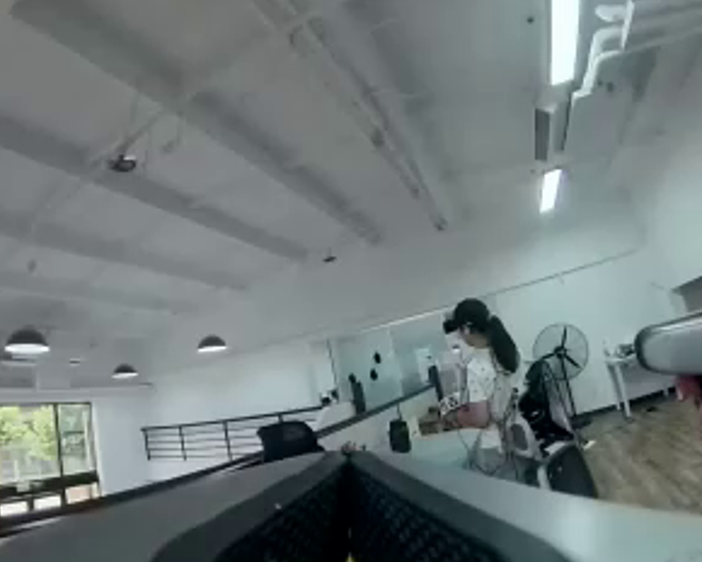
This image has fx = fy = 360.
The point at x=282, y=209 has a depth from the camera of 496 cm.
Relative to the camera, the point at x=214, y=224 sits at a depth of 471 cm.
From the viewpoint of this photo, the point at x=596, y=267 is 494 cm away.
